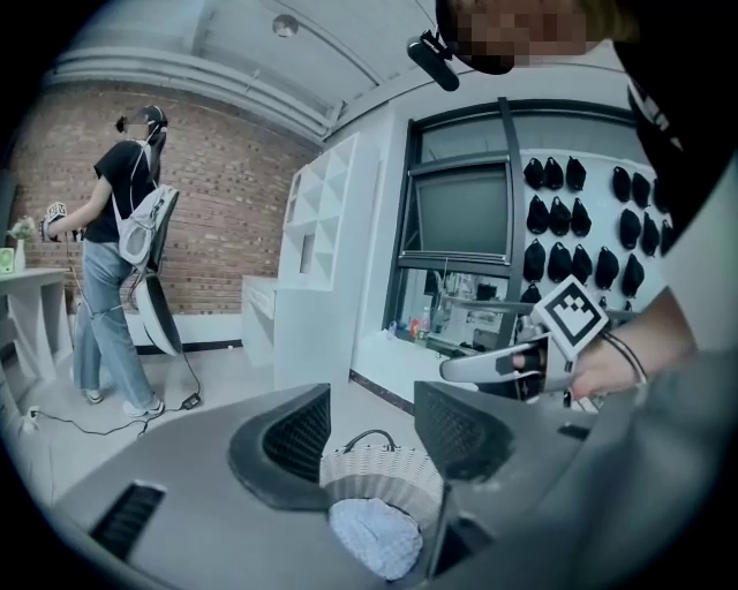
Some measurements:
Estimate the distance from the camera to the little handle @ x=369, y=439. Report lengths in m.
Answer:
0.73
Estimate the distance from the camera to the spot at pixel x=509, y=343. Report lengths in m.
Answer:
0.88
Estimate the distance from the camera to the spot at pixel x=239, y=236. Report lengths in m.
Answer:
1.43
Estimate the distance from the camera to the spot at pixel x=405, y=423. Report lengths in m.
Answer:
0.93
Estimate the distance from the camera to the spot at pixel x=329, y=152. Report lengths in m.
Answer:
1.20
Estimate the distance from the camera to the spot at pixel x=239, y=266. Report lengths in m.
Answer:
1.48
